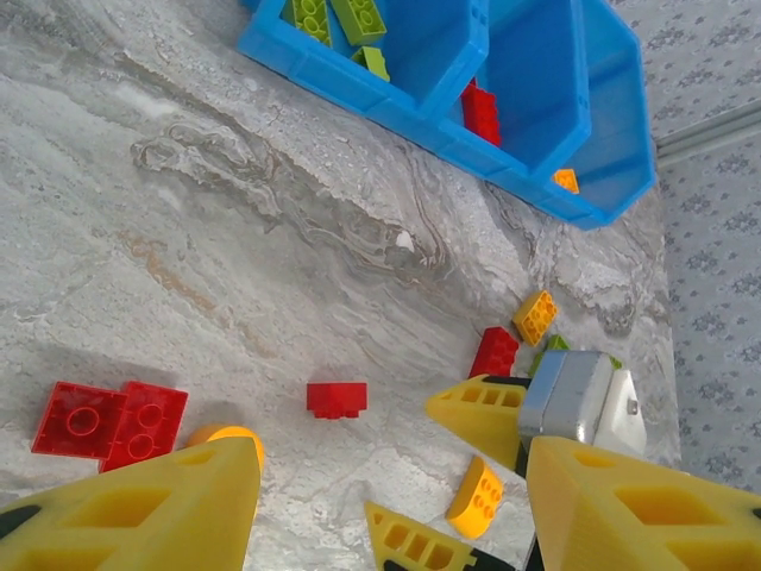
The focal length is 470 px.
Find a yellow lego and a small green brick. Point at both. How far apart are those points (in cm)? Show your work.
Yellow lego: at (471, 512), depth ~ 39.2 cm
Small green brick: at (371, 58), depth ~ 38.9 cm
Gap in the image plane ~ 39.0 cm
Depth gap = 39.2 - 38.9 = 0.3 cm
Total distance = sqrt(gap in the image plane**2 + depth gap**2) = sqrt(39.0**2 + 0.3**2) = 39.0 cm
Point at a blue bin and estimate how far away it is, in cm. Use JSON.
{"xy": [553, 76], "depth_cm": 47.2}
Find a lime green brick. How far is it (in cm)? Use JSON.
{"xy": [360, 18], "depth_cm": 40.3}
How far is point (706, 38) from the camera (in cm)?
69.7
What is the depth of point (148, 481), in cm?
7.1
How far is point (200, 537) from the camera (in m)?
0.068
